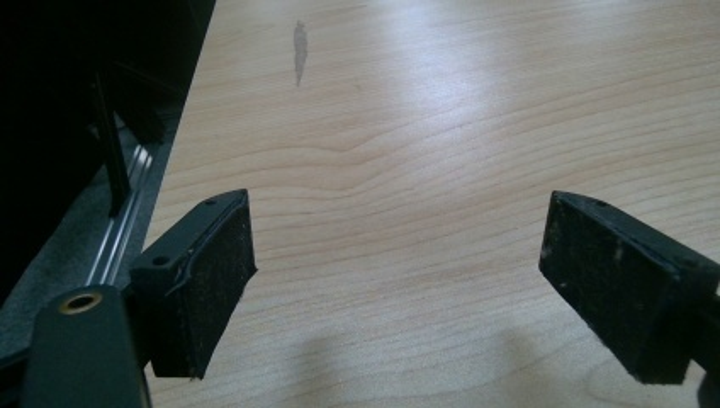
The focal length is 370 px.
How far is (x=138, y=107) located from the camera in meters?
1.22

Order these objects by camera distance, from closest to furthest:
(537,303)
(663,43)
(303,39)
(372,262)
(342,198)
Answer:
1. (537,303)
2. (372,262)
3. (342,198)
4. (663,43)
5. (303,39)

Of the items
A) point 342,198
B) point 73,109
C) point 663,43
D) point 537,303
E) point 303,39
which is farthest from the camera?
point 73,109

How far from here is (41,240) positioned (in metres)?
0.96

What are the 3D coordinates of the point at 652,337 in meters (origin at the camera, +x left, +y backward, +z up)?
(-0.055, -0.069, -0.025)

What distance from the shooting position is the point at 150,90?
4.150 ft

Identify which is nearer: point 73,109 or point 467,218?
point 467,218

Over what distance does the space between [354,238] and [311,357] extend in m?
0.05

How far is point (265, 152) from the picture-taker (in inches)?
8.05

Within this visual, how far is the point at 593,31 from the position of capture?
0.758ft

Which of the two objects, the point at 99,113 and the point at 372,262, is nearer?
the point at 372,262

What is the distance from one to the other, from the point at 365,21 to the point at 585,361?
26.6 centimetres

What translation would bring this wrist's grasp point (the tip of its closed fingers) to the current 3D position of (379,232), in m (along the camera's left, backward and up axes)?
(0.001, -0.047, -0.005)

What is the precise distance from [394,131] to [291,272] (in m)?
0.10

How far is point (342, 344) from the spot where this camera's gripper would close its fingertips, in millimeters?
49

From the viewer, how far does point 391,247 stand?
15.4 centimetres

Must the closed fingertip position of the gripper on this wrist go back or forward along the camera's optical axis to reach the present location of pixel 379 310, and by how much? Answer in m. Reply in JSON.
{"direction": "forward", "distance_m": 0.025}

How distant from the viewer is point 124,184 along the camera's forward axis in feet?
3.69

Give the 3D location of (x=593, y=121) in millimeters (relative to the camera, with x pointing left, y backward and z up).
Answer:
(-116, -182, 41)

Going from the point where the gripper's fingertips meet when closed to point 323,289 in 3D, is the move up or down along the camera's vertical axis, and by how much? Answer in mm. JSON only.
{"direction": "down", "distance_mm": 27}

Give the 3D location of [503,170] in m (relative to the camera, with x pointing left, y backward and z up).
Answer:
(-0.066, -0.171, 0.016)

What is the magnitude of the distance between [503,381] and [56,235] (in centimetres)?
133.1

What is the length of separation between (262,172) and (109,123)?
113.8 centimetres

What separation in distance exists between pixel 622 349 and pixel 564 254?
2.4cm

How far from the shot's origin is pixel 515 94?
205 mm

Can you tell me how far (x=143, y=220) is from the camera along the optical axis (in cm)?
111.0
